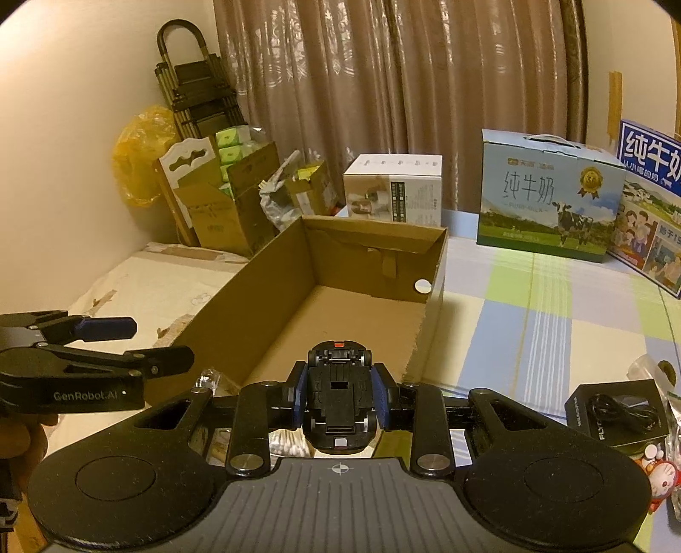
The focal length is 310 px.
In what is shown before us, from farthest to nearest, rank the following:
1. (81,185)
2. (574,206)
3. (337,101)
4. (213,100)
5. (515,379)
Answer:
(213,100) > (337,101) > (81,185) > (574,206) > (515,379)

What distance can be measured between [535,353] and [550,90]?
1226 mm

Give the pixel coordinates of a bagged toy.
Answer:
(658, 472)

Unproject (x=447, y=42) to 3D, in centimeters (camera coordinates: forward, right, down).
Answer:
(97.9, 45.8, -108.1)

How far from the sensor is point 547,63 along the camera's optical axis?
81.9cm

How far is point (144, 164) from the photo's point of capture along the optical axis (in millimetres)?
1150

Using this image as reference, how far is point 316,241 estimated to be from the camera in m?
0.467

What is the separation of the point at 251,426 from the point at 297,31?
1.780 m

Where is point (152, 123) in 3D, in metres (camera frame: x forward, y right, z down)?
(1.143, -0.887, -0.812)

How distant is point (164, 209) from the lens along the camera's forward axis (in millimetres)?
1428

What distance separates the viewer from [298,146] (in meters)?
1.652

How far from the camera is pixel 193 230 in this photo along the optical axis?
52.41 inches

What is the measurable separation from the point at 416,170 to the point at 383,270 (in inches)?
8.88

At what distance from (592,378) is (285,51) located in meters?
1.820

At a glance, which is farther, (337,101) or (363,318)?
(337,101)

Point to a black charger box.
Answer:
(617, 411)

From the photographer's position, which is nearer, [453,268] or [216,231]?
[453,268]

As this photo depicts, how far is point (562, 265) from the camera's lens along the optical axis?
48.1 cm

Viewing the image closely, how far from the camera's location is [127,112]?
1.134 metres

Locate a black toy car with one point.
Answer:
[339,396]
